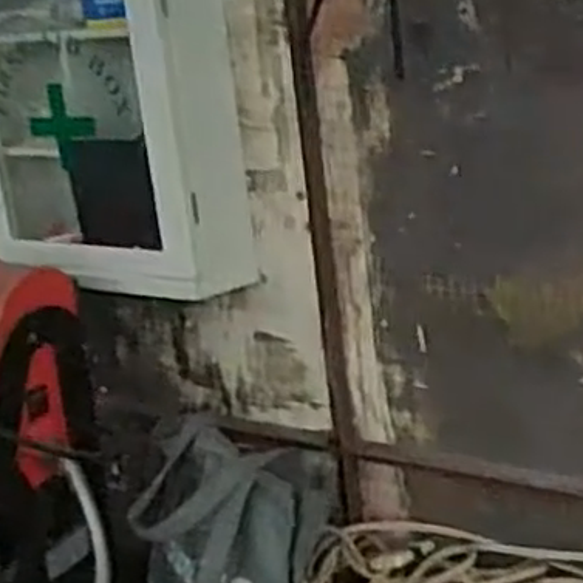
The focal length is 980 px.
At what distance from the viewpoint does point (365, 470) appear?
1.112 meters

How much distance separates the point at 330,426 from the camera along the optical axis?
1.131 metres

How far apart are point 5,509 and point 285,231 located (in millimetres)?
431

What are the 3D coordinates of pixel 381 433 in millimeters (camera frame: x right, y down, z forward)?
(99, 156, 1093)

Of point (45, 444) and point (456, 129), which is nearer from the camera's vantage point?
point (456, 129)

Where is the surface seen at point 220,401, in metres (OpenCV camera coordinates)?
(-0.085, 0.131, 1.209)

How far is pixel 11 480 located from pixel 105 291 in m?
0.234

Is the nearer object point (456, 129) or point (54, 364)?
point (456, 129)

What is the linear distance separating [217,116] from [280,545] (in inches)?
17.44

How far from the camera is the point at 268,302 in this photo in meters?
1.130

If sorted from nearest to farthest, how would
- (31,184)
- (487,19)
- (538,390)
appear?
(487,19) → (538,390) → (31,184)

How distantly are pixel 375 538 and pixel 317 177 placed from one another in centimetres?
40.4

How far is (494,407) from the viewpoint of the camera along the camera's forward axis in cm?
102.0

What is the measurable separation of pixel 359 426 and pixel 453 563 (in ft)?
0.576

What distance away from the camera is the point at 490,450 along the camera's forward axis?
104.2cm

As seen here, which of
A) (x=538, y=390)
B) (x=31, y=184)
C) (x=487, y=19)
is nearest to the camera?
(x=487, y=19)

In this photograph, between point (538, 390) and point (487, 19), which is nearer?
point (487, 19)

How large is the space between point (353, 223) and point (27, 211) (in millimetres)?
380

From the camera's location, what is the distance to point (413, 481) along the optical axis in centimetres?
109.1

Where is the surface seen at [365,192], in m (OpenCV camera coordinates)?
(0.077, -0.102, 1.007)

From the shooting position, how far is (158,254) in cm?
104.0

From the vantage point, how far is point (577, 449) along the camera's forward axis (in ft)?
3.244

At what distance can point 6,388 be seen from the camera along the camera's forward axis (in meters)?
0.976
